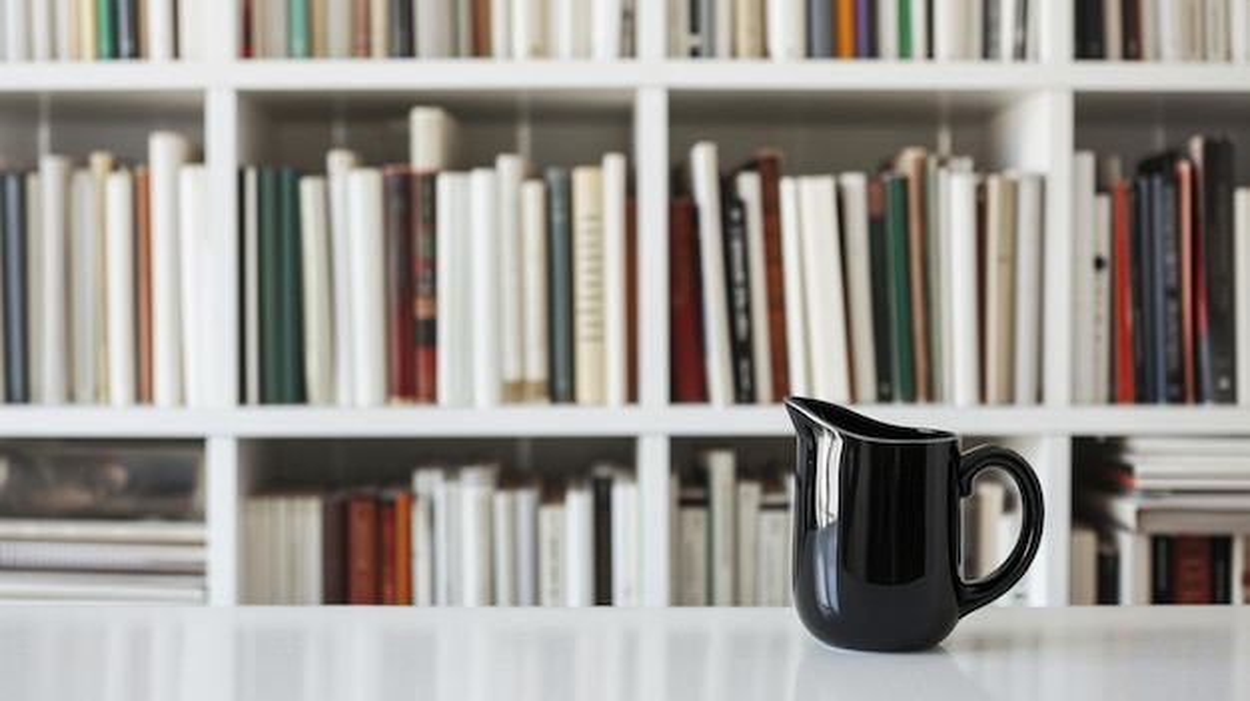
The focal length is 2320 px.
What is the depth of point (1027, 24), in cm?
216.0
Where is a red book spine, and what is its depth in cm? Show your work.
Position in the image: (773, 270)
Edges: (769, 152), (781, 398)
Size in pixels = √((781 − 769)² + (398 − 152)²) = 246 px
Real size ≈ 22.7 cm
Distance = focal length × real size / size in pixels = 2320 × 22.7 / 246 = 214.1 cm
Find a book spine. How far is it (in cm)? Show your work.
Position in the image: (588, 286)
Edges: (588, 166), (590, 404)
Size in pixels = √((590 − 588)² + (404 − 166)²) = 238 px
Real size ≈ 21.8 cm
Distance = focal length × real size / size in pixels = 2320 × 21.8 / 238 = 212.5 cm
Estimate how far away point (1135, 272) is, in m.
2.164
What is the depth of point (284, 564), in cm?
219.0
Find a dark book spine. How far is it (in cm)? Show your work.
Position in the image: (1219, 266)
Edges: (1217, 136), (1223, 402)
Size in pixels = √((1223 − 1217)² + (402 − 136)²) = 266 px
Real size ≈ 24.5 cm
Distance = focal length × real size / size in pixels = 2320 × 24.5 / 266 = 213.7 cm
